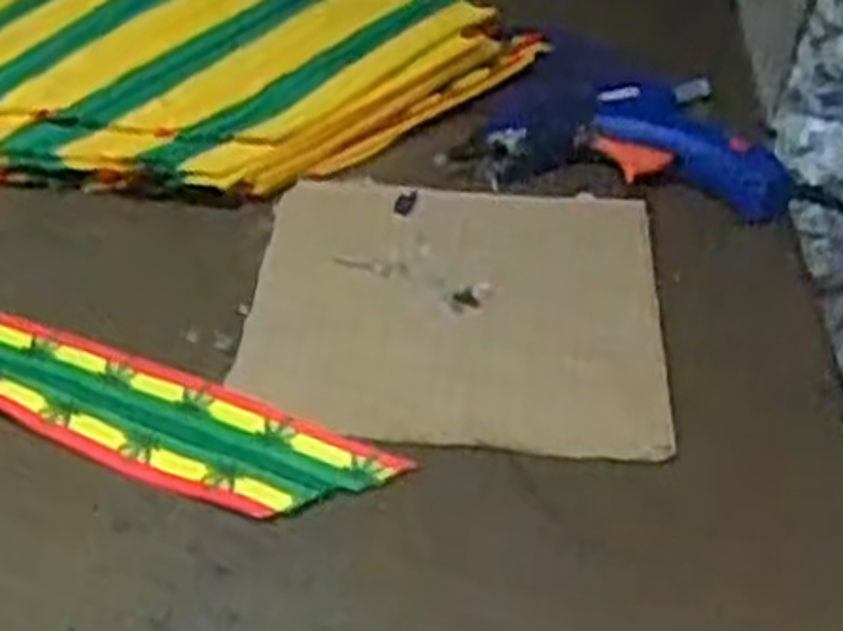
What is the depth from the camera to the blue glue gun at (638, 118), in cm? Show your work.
Edges: (482, 129), (797, 182)
Physical size across the line of sight ≈ 14.8 cm
Apparent size = √((797 - 482)² + (182 - 129)²) = 319 px
Focal length ≈ 1370 px
Depth = focal length × physical size / apparent size = 1370 × 14.8 / 319 = 63.6 cm
